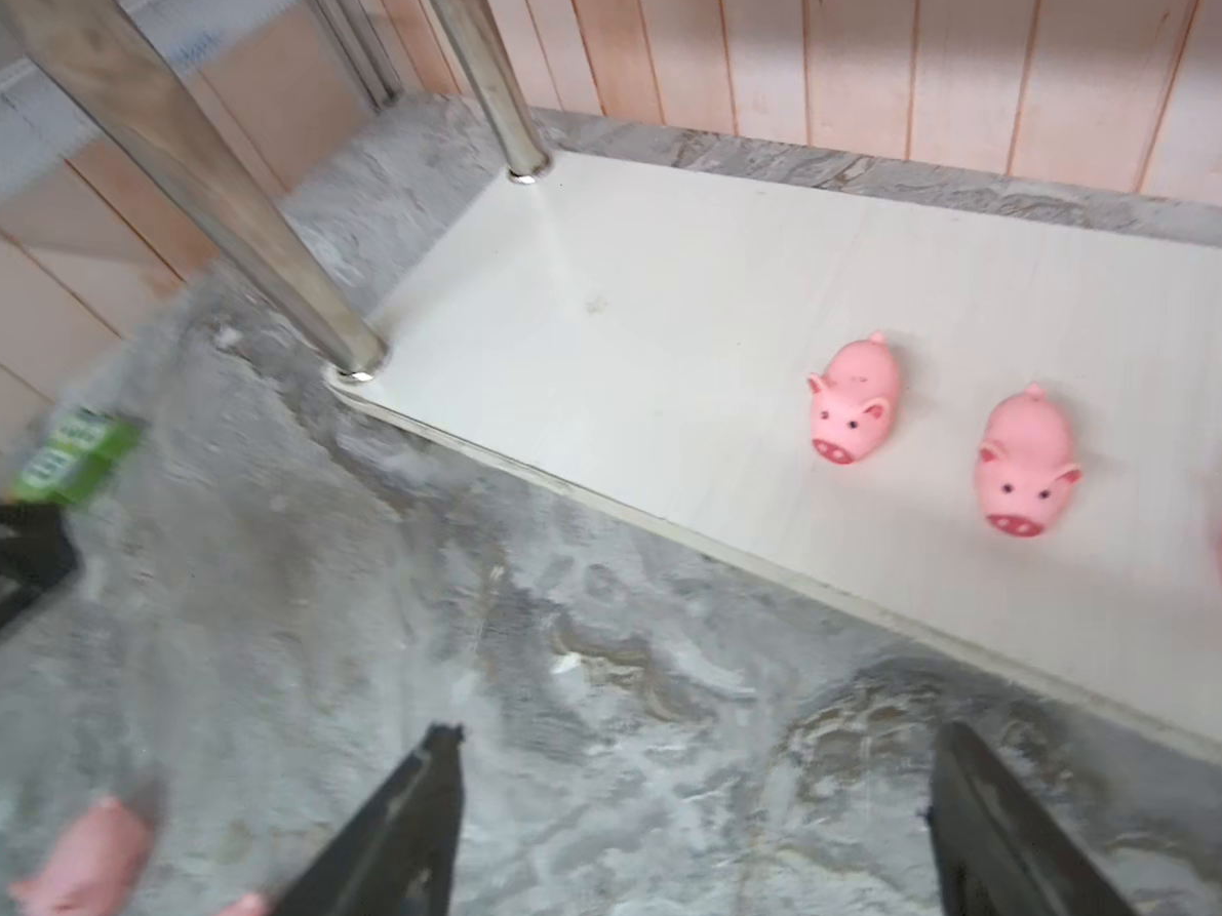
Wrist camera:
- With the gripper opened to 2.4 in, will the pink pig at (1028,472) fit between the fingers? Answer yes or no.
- yes
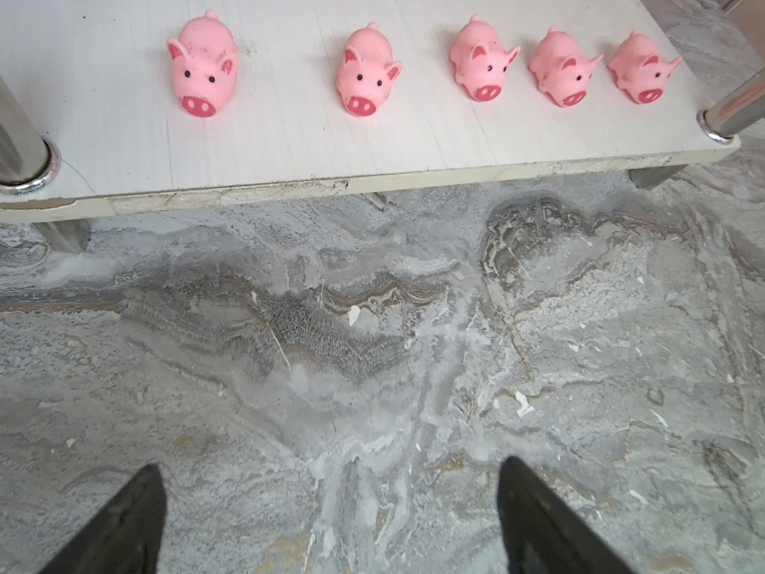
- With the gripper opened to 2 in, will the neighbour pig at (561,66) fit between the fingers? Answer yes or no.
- yes
